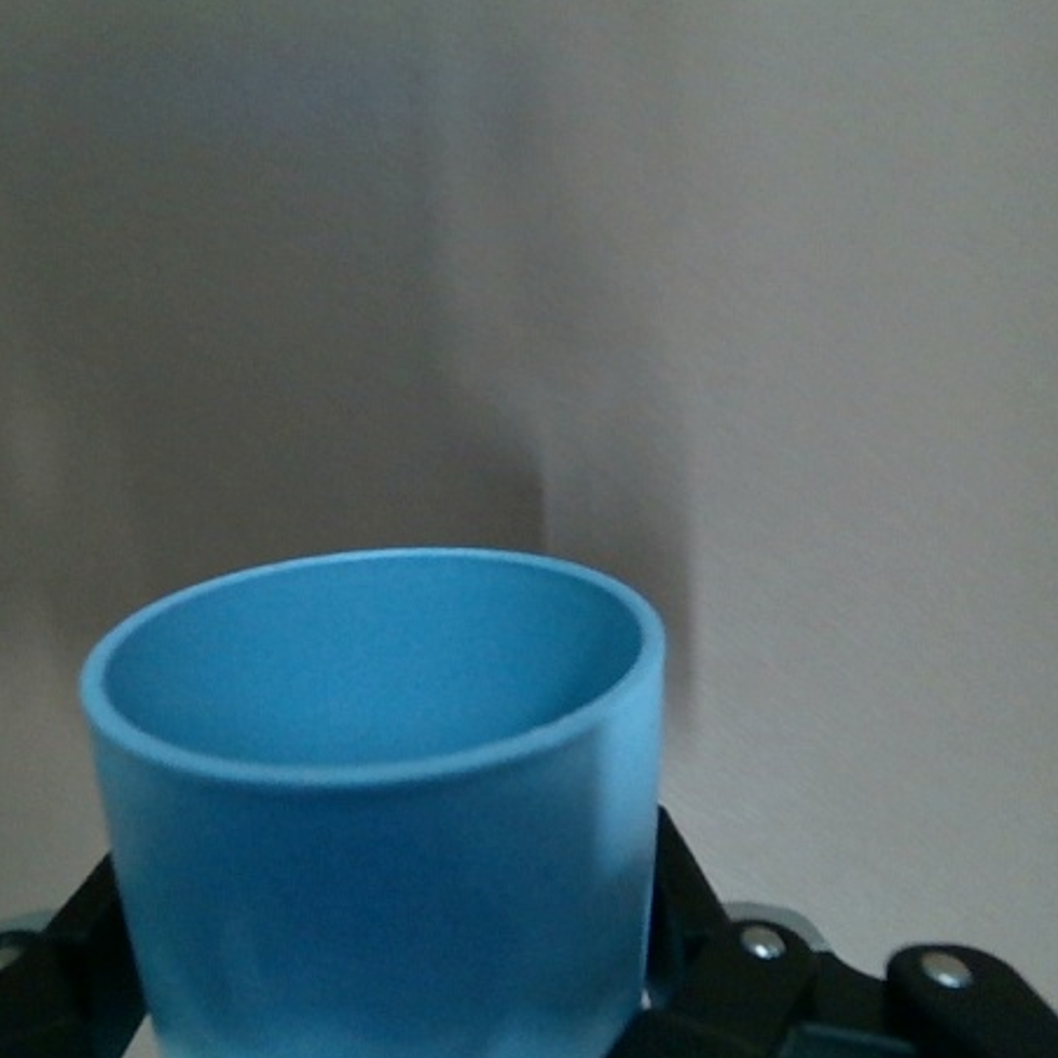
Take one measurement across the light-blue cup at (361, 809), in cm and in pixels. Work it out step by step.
Real span: about 7.0 cm
Edges: (106, 809), (654, 809)
Apparent span = 654 - 106 = 548 px
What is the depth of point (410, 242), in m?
0.18
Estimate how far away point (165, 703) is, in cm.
13.6
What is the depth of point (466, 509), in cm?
18.2
